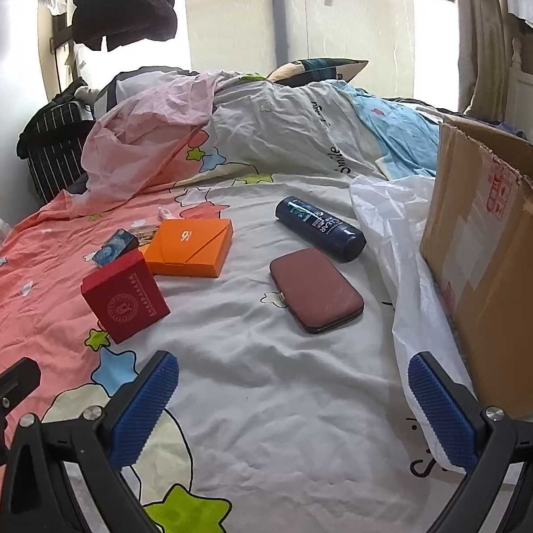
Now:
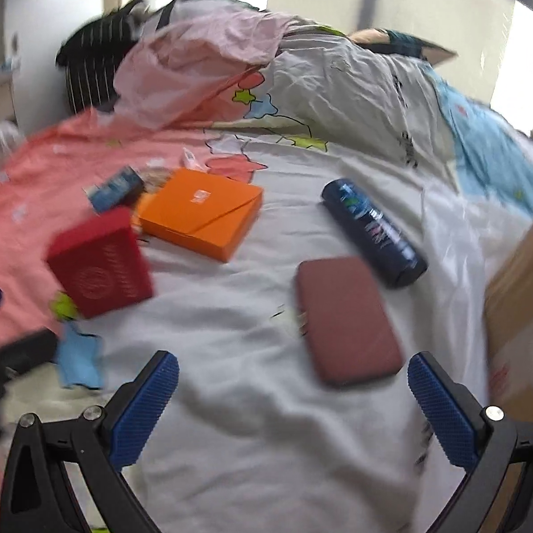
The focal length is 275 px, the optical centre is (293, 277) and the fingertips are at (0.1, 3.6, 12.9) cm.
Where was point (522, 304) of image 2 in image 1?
[442, 235]
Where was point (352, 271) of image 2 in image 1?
[310, 257]
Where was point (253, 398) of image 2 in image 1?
[261, 352]
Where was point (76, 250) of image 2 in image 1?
[108, 284]
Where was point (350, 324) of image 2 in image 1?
[317, 289]
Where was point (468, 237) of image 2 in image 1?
[391, 205]
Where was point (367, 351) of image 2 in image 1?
[334, 302]
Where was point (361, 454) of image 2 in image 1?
[351, 371]
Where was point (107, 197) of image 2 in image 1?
[109, 254]
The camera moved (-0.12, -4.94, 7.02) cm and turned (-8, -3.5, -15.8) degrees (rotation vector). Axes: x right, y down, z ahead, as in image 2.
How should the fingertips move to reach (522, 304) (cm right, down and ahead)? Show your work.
Match in image 1: (442, 235)
Lens distortion: too large to triangulate
Estimated depth ≈ 14.9 cm
Right of the camera ≈ 16.9 cm
Down from the camera ≈ 2.0 cm
From the fingertips = (right, down, depth) - fingertips = (16.9, 2.0, 14.9) - (0.1, 3.6, 12.9) = (16.8, -1.6, 2.0) cm
Between the fingers? no
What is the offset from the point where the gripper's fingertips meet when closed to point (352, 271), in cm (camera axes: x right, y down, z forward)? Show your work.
Match in image 1: (310, 257)
Lens distortion: small
With the camera's turn undone = (310, 257) rotated by (8, 3.5, 15.8) degrees = (338, 226)
Disparity in y = 226 - 271 = -45 px
Pixels from centre = 226 - 277 = -51 px
Depth = (focal length × move down - pixels from centre × move ahead) / disparity = (275 × (-4.94) - (-51) × 7.02) / (-45) = (-1358.5 - (-358.02)) / (-45) = -1000.48 / (-45) = 22.2 cm
Right of the camera = (x - centre x) × depth / focal length = (352 - 293) × 22.2 / 275 = 4.8 cm
Down from the camera = (y - centre y) × depth / focal length = (271 - 277) × 22.2 / 275 = -0.5 cm
From the fingertips = (right, down, depth) - fingertips = (4.8, -0.5, 22.2) - (0.1, 3.6, 12.9) = (4.7, -4.1, 9.3) cm
Between the fingers? no
